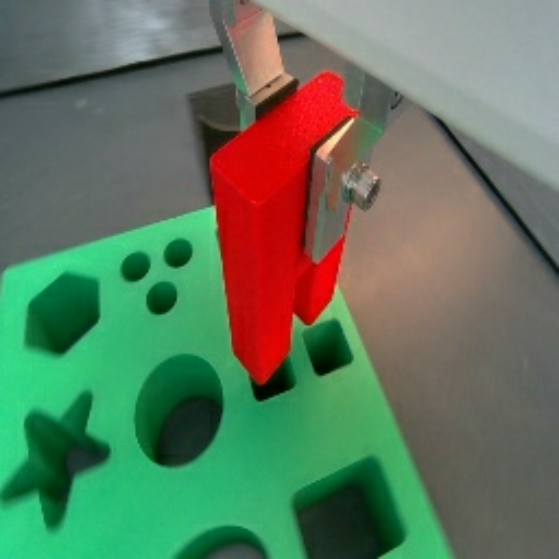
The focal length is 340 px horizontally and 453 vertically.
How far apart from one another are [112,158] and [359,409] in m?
0.335

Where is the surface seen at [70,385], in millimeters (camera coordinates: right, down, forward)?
(-124, 48, 207)

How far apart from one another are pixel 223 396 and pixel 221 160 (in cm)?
12.5

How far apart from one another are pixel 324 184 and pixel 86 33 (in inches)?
18.99

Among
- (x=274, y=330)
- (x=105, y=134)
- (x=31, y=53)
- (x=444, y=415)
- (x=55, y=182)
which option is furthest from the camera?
(x=31, y=53)

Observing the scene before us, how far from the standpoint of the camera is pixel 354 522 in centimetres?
21.9

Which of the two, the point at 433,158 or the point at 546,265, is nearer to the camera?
the point at 546,265

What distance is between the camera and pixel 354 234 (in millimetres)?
333

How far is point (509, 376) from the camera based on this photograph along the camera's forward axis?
0.266 m

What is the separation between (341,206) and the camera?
0.122m

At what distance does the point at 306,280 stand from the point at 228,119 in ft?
0.858

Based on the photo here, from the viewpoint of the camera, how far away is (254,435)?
0.195m

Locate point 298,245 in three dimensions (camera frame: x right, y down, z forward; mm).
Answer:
(10, -10, 130)

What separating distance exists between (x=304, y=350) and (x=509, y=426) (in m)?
0.162

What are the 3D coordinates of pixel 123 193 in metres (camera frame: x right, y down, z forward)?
(-0.157, -0.070, 0.358)

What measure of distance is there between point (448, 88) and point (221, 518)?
174 millimetres

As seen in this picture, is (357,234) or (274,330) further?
(357,234)

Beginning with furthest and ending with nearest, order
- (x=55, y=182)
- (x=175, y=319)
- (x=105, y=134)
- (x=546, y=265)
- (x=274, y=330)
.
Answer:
(x=105, y=134) > (x=55, y=182) > (x=546, y=265) > (x=175, y=319) > (x=274, y=330)

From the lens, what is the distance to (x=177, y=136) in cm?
40.1

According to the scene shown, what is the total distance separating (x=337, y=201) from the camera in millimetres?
117

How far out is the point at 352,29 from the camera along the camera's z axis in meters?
0.071

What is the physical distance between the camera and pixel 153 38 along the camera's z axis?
1.531 ft

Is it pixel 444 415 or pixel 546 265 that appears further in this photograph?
pixel 546 265
